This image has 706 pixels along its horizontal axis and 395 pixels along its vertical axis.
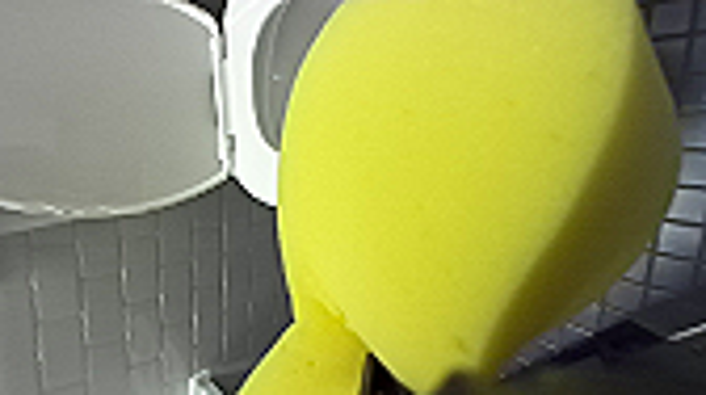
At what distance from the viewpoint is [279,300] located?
1.132m

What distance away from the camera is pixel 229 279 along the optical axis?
1014mm

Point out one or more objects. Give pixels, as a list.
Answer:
- sponge (464, 182)

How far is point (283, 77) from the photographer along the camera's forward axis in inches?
24.99

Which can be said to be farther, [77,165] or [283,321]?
[283,321]

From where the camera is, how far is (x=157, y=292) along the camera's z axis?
0.893 m

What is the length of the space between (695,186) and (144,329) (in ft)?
3.566

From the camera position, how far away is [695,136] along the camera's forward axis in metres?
0.487

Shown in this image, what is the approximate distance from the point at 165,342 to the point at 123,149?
22.49 inches

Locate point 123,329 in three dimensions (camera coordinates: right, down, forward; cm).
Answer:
(-51.3, 30.2, 85.5)

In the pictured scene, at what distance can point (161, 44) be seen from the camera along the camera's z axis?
605 mm

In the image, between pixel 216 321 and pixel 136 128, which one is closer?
pixel 136 128

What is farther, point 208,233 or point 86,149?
point 208,233

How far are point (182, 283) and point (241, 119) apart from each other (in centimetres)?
52.3

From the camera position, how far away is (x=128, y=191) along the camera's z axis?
575 millimetres

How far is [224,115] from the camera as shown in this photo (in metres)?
0.634

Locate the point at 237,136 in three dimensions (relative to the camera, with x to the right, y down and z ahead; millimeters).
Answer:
(-181, -111, 631)

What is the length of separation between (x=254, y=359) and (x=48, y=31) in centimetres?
93.6
